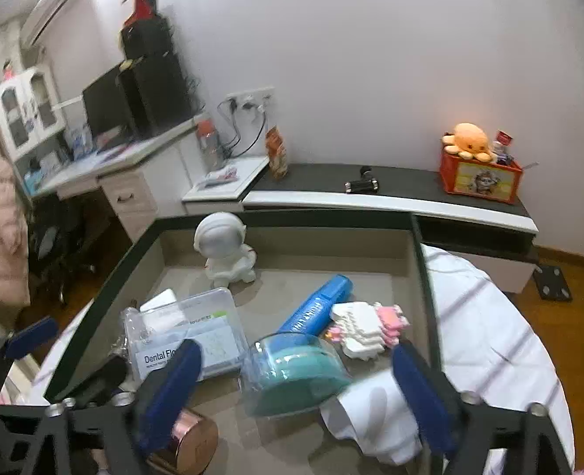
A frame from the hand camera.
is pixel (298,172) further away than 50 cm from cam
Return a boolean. true
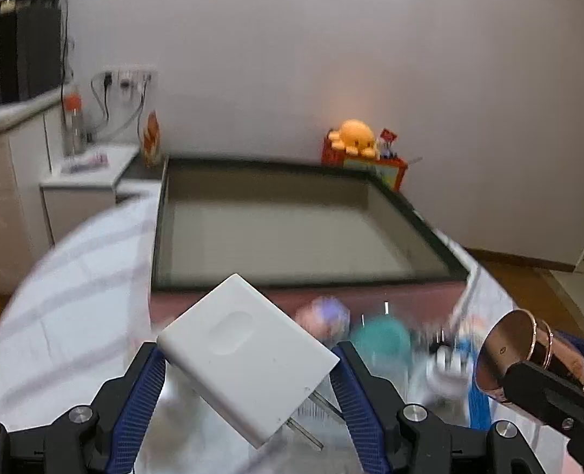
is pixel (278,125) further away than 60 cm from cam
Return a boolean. true
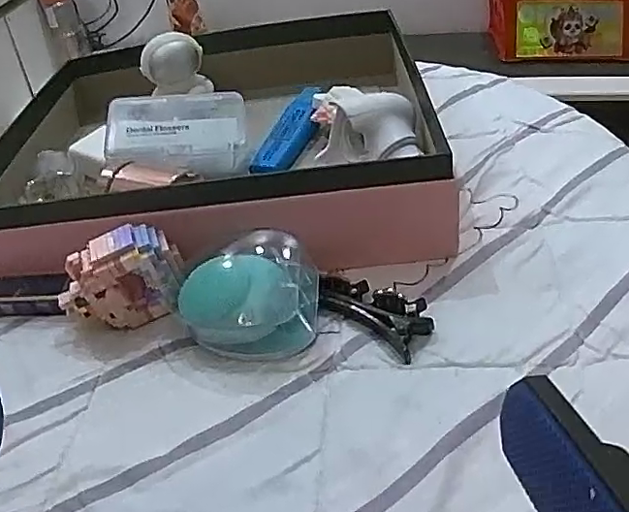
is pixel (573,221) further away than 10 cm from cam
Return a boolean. true
